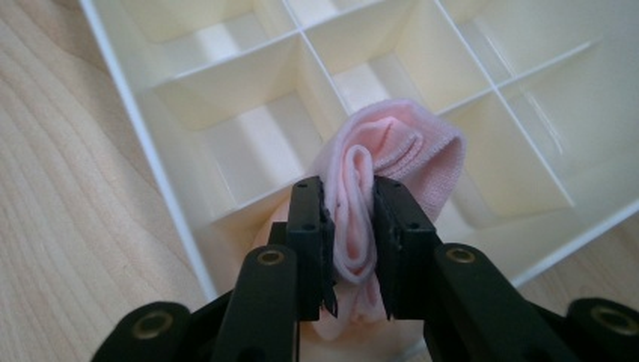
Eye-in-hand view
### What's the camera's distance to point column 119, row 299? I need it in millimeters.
about 149 millimeters

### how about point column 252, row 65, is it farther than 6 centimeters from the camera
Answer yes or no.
yes

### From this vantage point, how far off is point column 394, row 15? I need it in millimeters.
about 156 millimeters

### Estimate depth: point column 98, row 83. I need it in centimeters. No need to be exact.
about 17 centimeters

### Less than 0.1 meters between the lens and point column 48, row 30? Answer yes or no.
no

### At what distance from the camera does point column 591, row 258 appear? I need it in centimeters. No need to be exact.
about 17 centimeters

